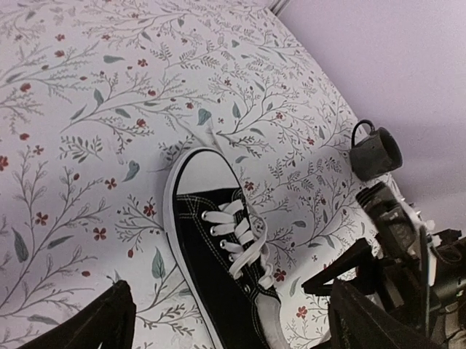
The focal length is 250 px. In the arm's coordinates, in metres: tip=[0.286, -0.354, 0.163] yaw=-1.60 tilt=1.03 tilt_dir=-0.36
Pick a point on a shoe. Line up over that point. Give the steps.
Shoe: at (220, 254)
Spot straight below the gripper: (153, 292)
Offset right in the picture: about 0.054 m
Offset up in the picture: about 0.041 m
Picture right, in the arm's axes = (cos(yaw), sin(yaw)) = (cos(-1.60), sin(-1.60)) = (-0.029, -1.000)
Picture up, in the arm's axes = (-sin(yaw), cos(yaw)) = (1.000, -0.029)
Move = offset right * picture right + offset up * picture up = 0.054 * (-0.029, -1.000) + 0.041 * (1.000, -0.029) = (0.039, -0.055) m
Goal = tip + move = (0.286, -0.354) + (0.039, -0.055) = (0.325, -0.409) m
Length of the move = sqrt(0.039^2 + (-0.055)^2) = 0.067 m
Lined up before the move (within 0.02 m)? 0.067 >= 0.02, so no
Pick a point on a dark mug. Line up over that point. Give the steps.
Dark mug: at (376, 155)
Spot straight below the gripper: (153, 292)
Offset right in the picture: about 0.360 m
Offset up in the picture: about 0.230 m
Picture right, in the arm's axes = (cos(yaw), sin(yaw)) = (cos(-1.60), sin(-1.60)) = (-0.029, -1.000)
Picture up, in the arm's axes = (-sin(yaw), cos(yaw)) = (1.000, -0.029)
Move = offset right * picture right + offset up * picture up = 0.360 * (-0.029, -1.000) + 0.230 * (1.000, -0.029) = (0.220, -0.367) m
Goal = tip + move = (0.286, -0.354) + (0.220, -0.367) = (0.506, -0.721) m
Length of the move = sqrt(0.220^2 + (-0.367)^2) = 0.428 m
Lined up before the move (within 0.02 m)? 0.428 >= 0.02, so no
